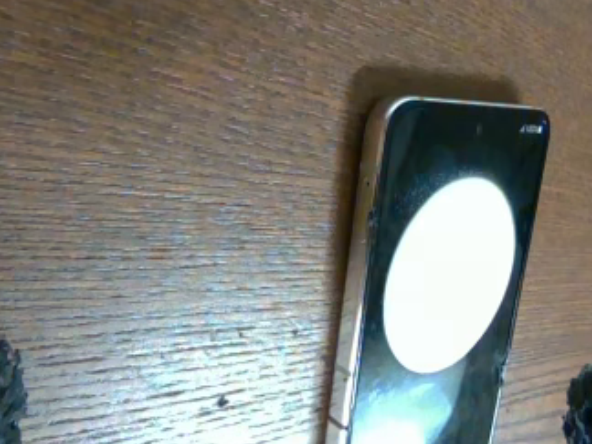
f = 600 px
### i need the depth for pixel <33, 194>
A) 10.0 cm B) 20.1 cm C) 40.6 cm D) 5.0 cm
A) 10.0 cm

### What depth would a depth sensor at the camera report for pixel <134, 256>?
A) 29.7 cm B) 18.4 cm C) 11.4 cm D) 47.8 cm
C) 11.4 cm

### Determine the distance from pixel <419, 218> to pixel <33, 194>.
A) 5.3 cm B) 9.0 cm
B) 9.0 cm

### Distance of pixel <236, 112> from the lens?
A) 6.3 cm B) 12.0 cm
B) 12.0 cm

